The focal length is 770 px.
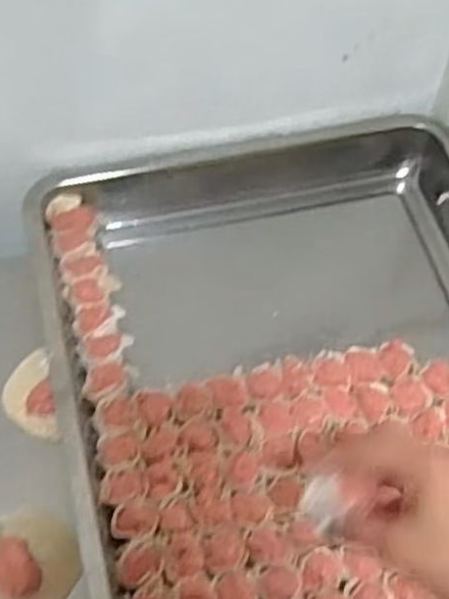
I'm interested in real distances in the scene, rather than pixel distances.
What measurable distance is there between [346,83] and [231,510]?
0.391 meters

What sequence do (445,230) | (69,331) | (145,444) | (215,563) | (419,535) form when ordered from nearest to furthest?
1. (419,535)
2. (215,563)
3. (145,444)
4. (69,331)
5. (445,230)

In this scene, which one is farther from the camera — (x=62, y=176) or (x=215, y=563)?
(x=62, y=176)

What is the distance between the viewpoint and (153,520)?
1.722 feet

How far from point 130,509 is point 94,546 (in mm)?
41

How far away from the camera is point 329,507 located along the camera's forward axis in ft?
1.366

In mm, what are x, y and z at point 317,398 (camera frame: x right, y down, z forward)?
(71, 76, 585)

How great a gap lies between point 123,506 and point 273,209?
0.351m

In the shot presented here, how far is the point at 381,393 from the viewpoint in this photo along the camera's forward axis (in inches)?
23.16

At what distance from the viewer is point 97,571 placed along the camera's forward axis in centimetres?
48.8

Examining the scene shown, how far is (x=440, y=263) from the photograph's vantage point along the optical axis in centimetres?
69.7

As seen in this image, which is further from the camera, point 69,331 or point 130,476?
point 69,331

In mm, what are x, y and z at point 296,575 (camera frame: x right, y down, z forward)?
(50, 190, 507)

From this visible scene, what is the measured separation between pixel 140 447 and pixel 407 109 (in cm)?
40.8

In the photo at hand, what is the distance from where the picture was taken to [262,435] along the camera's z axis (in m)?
0.567

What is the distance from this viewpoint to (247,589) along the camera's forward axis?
50.0 centimetres

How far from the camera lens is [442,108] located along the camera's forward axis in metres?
0.724

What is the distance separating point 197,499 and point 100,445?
0.084 meters

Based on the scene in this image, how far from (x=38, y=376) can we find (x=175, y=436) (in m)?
0.128

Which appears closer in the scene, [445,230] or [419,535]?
[419,535]

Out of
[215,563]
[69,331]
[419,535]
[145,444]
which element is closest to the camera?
[419,535]

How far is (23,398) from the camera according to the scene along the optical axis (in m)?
0.602

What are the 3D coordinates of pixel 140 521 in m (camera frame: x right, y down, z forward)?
(-0.059, 0.155, 0.524)
